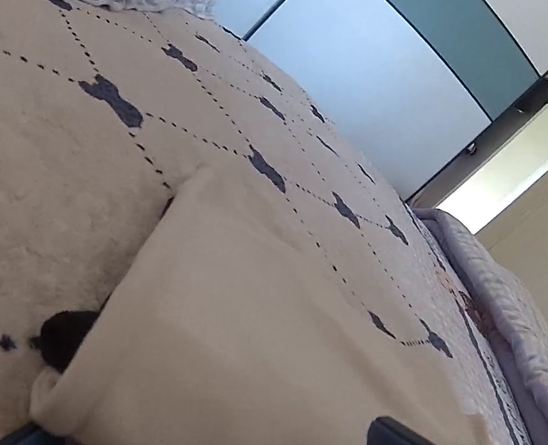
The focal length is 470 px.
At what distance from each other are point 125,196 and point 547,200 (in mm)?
2744

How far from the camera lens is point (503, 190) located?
2.787m

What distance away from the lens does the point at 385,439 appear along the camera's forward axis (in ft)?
0.392

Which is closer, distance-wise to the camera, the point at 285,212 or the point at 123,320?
the point at 123,320

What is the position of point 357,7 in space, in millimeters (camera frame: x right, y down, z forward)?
(303, -758, 1505)

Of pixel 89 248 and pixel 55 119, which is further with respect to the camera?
pixel 55 119

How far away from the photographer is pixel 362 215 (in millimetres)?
720

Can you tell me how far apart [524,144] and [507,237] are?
25.98 inches

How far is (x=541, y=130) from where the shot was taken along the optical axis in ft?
8.932

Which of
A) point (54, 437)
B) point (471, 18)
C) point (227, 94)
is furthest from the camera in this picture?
point (471, 18)

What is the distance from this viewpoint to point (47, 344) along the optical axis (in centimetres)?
13.3

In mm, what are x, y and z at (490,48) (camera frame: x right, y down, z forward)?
(813, -678, 1544)

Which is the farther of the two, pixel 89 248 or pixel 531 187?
pixel 531 187

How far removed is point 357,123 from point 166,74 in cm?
127.2

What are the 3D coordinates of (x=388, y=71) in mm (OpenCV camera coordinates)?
(416, -551, 1598)

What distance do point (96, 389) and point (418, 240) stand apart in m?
0.883

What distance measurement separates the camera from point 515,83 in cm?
160.2

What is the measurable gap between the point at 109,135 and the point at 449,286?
786mm

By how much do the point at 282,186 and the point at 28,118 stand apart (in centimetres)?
30.5

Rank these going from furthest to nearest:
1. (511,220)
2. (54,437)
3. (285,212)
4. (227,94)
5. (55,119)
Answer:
(511,220) → (227,94) → (285,212) → (55,119) → (54,437)

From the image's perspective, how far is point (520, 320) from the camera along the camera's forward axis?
0.855m

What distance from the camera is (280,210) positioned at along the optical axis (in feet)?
1.431

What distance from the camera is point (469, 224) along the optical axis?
2.868 meters
